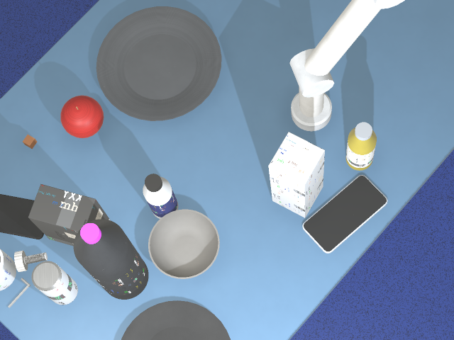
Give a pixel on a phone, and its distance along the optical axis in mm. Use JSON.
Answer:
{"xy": [345, 214], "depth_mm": 1785}

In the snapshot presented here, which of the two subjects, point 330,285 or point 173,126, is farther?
point 173,126

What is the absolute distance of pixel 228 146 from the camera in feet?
6.086

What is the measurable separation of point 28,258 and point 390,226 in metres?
1.006

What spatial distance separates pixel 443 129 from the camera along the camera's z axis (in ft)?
6.014

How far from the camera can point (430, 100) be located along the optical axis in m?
1.854

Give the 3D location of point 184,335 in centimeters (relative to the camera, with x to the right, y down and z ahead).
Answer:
(-7.6, 30.0, 173.9)

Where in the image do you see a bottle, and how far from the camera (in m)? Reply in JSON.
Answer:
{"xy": [361, 146], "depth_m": 1.714}

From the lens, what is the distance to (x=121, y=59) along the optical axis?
192.7 centimetres

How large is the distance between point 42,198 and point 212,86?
0.410 m

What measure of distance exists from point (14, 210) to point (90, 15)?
0.435m

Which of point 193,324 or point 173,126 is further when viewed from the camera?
point 173,126

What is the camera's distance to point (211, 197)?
182.5 centimetres

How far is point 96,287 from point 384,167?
585 mm

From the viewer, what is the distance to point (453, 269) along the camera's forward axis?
2.371 meters

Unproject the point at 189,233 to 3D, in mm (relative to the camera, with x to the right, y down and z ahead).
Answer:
(-71, 119, 1800)

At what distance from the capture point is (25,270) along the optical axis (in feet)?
5.854

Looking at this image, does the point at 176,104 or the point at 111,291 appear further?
the point at 176,104

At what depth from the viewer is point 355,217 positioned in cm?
178.1
